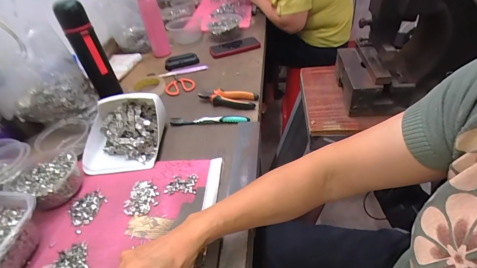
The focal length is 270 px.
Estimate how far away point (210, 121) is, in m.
0.620
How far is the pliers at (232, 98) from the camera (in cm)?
67.4
